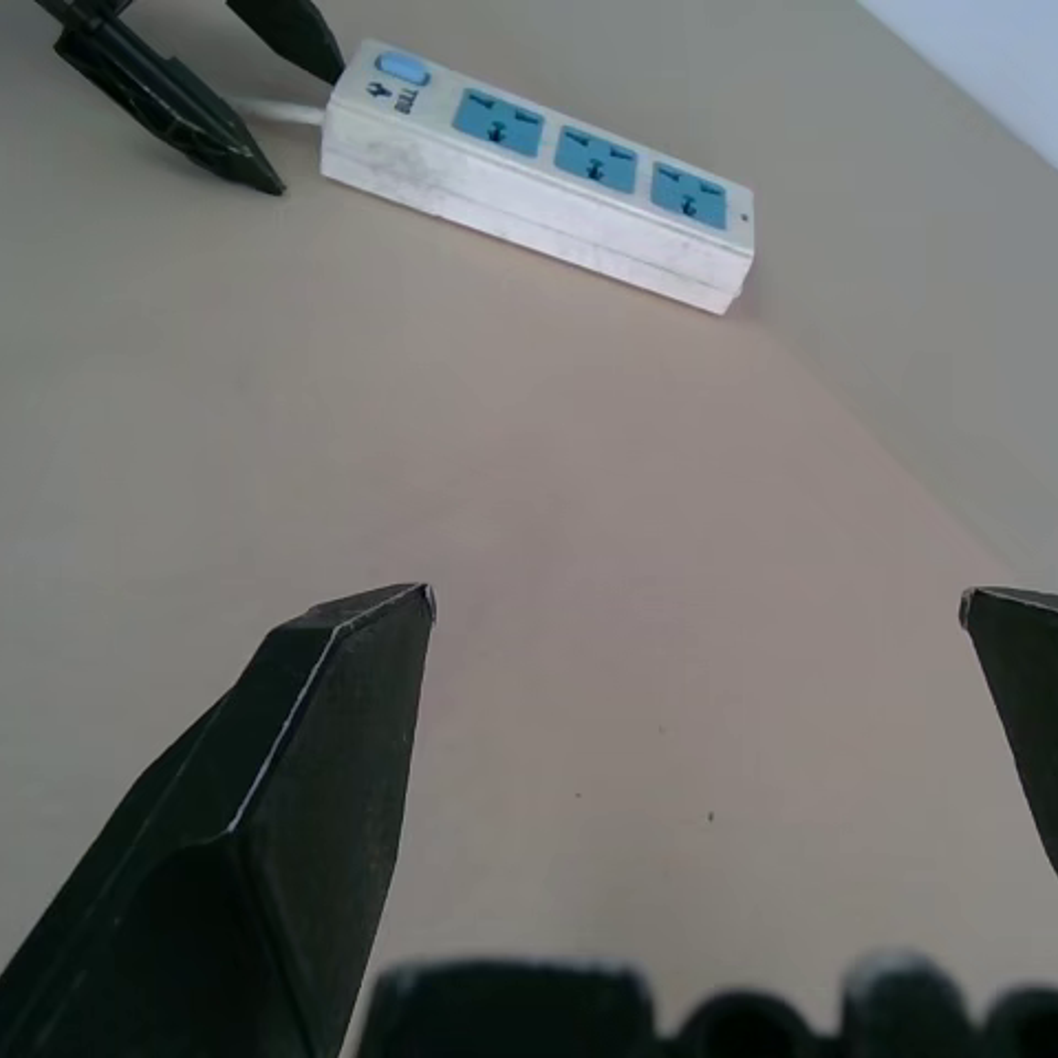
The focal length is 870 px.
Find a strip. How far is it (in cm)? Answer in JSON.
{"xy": [541, 175], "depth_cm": 32.5}
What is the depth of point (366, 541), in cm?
25.4
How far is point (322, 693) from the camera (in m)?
0.070
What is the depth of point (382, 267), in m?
0.324
